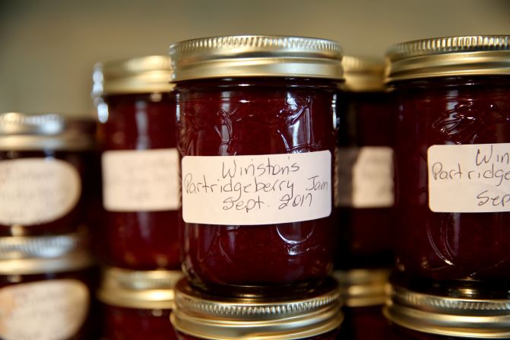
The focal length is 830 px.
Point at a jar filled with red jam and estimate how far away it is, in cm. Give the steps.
Location: (257, 159)
Opposite edges: (257, 36), (257, 289)
Span in the image = 289 - 36 = 253 px
Physical span ≈ 10.3 cm
Depth = focal length × physical span / span in the image = 830 × 10.3 / 253 = 33.8 cm
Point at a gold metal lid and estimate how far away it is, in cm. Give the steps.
Location: (256, 58)
Opposite edges: (171, 58), (341, 58)
Span in the image = 341 - 171 = 170 px
Physical span ≈ 6.9 cm
Depth = focal length × physical span / span in the image = 830 × 6.9 / 170 = 33.7 cm
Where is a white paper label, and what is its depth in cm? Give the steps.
Location: (257, 189)
Opposite edges: (182, 192), (330, 185)
Span in the image = √((330 - 182)² + (192 - 185)²) = 148 px
Physical span ≈ 6.0 cm
Depth = focal length × physical span / span in the image = 830 × 6.0 / 148 = 33.6 cm
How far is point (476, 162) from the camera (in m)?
0.334
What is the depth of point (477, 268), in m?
0.340
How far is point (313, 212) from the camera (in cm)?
34.2
